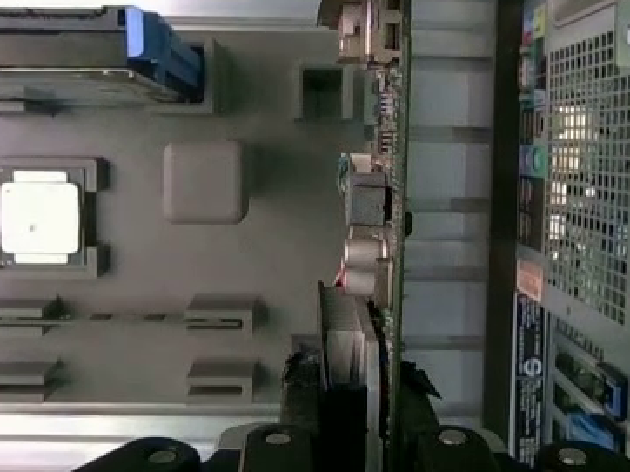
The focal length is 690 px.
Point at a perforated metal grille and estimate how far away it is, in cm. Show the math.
Pixel: (590, 91)
Edges: (587, 303), (590, 38)
Apparent size = √((590 − 587)² + (303 − 38)²) = 265 px
True size ≈ 11.0 cm
Depth = focal length × true size ÷ apparent size = 690 × 11.0 ÷ 265 = 28.6 cm
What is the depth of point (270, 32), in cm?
37.9
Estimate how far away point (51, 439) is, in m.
0.39
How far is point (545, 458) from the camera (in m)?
0.10
